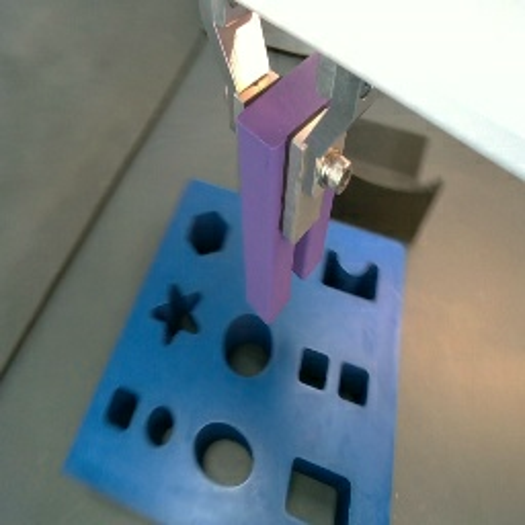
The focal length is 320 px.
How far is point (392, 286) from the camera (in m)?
0.293
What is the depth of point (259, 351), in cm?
31.2
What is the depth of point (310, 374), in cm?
29.0
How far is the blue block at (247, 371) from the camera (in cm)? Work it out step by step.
True size ≈ 22.8 cm
Edge pixels: (121, 334), (394, 415)
Size in pixels = √((394 − 121)² + (415 − 334)²) = 285 px
Depth = focal length × true size / size in pixels = 320 × 22.8 / 285 = 25.6 cm
